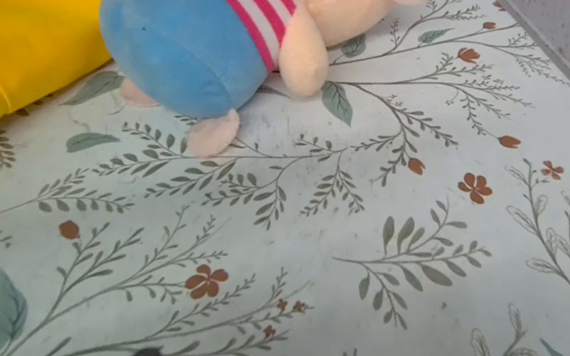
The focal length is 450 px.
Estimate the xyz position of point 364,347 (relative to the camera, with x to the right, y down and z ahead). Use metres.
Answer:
(0.031, 0.059, 0.175)

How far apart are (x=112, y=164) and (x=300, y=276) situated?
0.350 ft

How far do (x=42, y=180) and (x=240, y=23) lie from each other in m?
0.111

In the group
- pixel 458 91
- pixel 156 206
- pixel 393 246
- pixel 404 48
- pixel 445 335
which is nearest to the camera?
pixel 445 335

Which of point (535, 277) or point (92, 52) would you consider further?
point (92, 52)

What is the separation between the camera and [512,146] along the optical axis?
0.740 ft

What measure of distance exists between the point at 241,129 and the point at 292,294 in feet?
0.299

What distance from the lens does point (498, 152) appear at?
22.4 centimetres

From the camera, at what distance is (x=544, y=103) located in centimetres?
24.3

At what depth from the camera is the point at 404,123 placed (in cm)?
24.2

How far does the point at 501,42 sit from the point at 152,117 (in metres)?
0.224

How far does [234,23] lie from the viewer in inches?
8.22

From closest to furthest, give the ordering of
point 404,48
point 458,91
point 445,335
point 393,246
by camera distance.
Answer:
point 445,335 < point 393,246 < point 458,91 < point 404,48

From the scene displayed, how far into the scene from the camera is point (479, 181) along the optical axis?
0.215m

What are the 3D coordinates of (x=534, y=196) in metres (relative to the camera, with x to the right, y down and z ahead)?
(0.124, 0.009, 0.206)

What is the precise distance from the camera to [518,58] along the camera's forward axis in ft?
0.888

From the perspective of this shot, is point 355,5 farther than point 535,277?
Yes

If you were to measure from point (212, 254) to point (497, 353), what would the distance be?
120 millimetres

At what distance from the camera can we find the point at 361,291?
7.38 inches

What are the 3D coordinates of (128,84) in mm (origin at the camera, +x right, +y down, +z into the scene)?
(-81, -49, 268)

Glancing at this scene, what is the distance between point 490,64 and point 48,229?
0.249 meters

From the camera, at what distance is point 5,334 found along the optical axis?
193 millimetres
